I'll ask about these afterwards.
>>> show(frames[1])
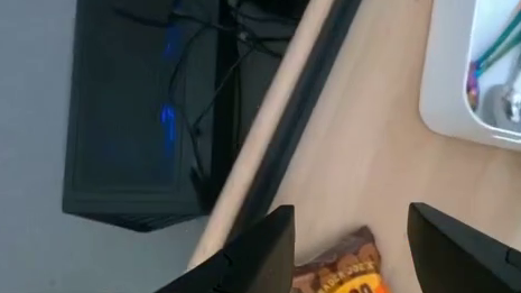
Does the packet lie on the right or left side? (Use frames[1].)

Right

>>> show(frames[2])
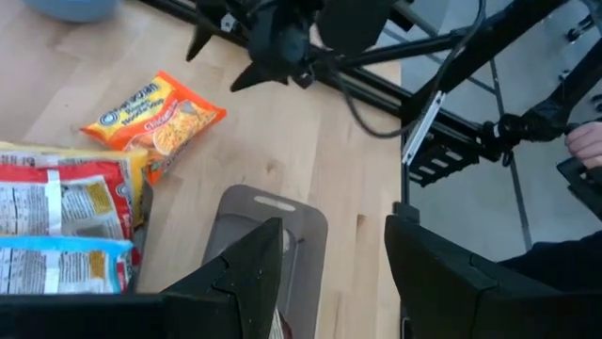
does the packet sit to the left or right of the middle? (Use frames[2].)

Left

